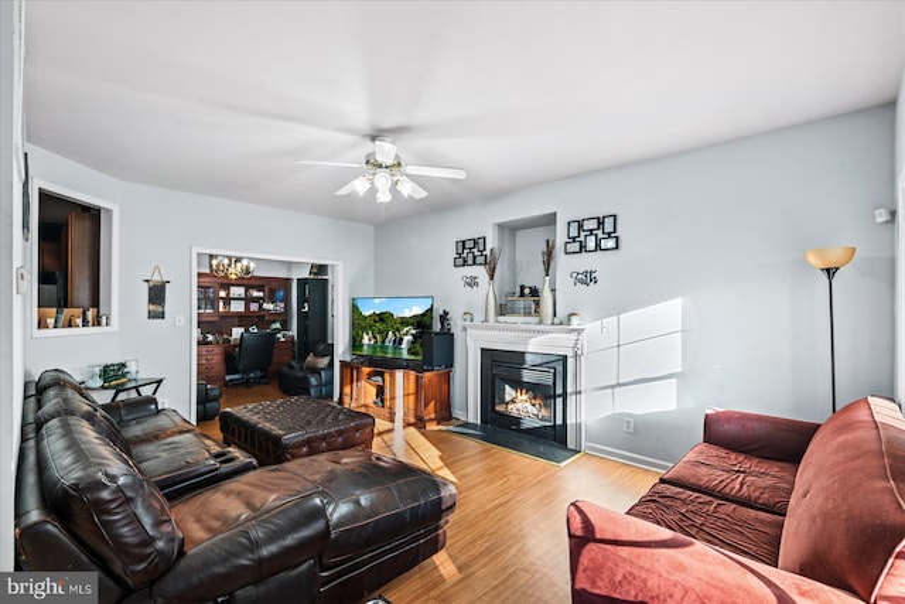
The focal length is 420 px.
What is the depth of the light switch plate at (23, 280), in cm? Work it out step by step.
Endpoints: (22, 265), (23, 295)
Real size ≈ 8.1 cm
Apparent size = sqrt((23 - 22)^2 + (295 - 265)^2) = 30 px
Depth = focal length * real size / apparent size = 420 * 8.1 / 30 = 113.4 cm
